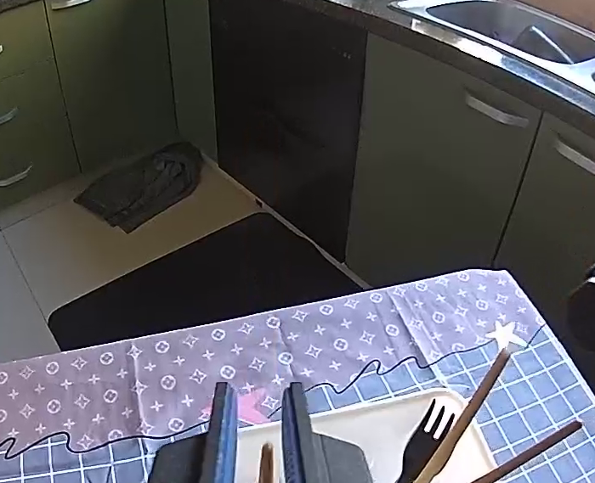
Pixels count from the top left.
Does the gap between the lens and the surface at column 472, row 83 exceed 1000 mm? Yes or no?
no
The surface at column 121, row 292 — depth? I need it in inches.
Maybe 56.9 in.
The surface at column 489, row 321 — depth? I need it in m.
Roughly 0.489 m from the viewpoint.
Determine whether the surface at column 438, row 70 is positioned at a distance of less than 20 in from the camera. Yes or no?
no
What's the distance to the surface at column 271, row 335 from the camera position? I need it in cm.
That's 46.8 cm.
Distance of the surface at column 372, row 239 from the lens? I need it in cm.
Close to 128.7 cm.
